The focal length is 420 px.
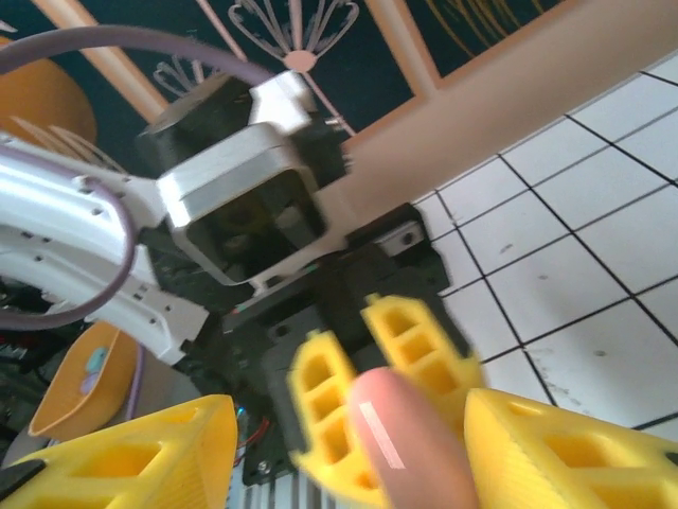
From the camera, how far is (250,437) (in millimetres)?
473

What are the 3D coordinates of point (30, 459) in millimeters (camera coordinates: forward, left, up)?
(65, 48, -31)

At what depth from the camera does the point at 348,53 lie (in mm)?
582

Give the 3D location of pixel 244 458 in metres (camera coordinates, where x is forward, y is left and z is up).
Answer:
(0.464, 0.105, -0.222)

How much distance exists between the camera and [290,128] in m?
0.14

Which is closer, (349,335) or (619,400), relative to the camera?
(349,335)

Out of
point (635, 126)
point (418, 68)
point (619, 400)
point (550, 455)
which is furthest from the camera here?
point (418, 68)

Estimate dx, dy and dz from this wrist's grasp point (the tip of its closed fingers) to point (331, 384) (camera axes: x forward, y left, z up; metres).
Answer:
(0.045, 0.005, -0.007)

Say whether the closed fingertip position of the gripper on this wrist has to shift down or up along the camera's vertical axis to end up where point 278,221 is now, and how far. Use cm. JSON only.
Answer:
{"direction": "up", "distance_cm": 4.6}

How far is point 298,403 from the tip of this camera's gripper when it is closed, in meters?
0.05

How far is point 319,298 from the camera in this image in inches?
6.61

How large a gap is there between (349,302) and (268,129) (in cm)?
7.7

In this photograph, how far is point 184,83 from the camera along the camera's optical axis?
589 mm

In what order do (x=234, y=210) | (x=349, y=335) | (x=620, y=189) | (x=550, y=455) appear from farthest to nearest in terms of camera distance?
(x=620, y=189)
(x=349, y=335)
(x=234, y=210)
(x=550, y=455)

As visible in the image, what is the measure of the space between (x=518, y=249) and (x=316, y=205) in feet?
1.27

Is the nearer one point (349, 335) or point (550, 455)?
point (550, 455)

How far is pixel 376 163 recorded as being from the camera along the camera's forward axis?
67.8 cm

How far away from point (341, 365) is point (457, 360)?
0.123 feet

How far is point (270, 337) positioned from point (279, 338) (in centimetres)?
1.8

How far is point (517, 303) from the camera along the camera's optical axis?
41.7 centimetres

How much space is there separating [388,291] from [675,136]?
1.556 ft

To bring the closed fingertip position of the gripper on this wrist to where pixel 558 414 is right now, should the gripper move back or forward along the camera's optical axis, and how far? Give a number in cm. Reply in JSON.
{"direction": "back", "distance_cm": 1.8}

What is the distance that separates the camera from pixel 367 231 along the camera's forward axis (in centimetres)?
17.8

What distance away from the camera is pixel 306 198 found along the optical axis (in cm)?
13.0

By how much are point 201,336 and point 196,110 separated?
27.3 cm

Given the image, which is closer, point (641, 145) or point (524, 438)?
point (524, 438)

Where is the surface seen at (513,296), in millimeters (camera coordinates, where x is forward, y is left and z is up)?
(425, -178, -38)
